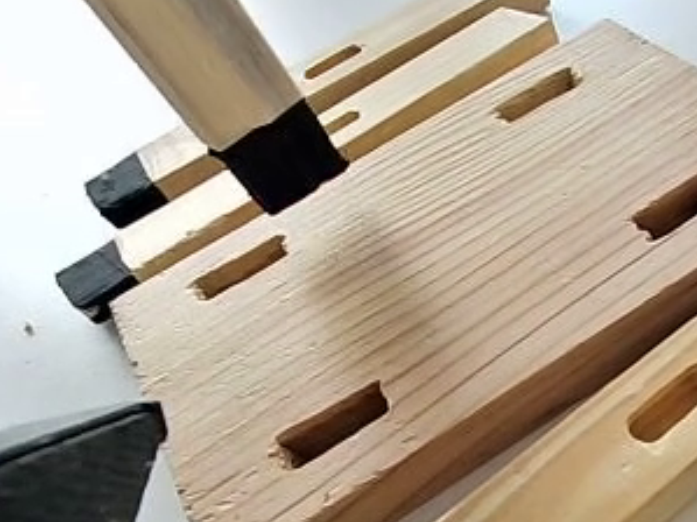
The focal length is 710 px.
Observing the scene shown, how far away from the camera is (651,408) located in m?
0.18

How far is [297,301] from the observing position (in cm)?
25.0

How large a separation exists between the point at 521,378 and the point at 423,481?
0.04 meters

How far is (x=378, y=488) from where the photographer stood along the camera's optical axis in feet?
0.64

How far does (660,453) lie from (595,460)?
17 millimetres

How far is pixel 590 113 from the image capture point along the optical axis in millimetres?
265

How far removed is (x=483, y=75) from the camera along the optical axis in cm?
31.0

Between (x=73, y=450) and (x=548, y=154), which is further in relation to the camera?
(x=548, y=154)

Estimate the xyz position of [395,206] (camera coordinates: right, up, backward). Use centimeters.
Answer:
(1.7, 2.0, -26.8)

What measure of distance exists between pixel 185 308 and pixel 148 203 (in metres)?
0.08

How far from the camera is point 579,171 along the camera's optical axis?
0.25 meters

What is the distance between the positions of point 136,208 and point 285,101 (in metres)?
0.12

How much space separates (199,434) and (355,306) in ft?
0.21

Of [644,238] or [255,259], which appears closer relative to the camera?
[644,238]

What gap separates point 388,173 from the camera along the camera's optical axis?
28.2 centimetres

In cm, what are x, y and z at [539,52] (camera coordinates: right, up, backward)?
(8.3, 8.9, -31.5)

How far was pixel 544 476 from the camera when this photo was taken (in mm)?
177

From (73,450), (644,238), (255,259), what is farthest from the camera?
(255,259)

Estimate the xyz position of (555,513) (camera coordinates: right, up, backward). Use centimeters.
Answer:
(5.2, -6.5, -16.9)

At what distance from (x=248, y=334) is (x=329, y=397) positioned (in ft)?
0.14

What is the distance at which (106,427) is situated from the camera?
9.1 cm

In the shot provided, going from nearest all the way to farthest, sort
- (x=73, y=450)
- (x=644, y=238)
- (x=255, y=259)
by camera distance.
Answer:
(x=73, y=450)
(x=644, y=238)
(x=255, y=259)

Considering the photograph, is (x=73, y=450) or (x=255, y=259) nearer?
(x=73, y=450)
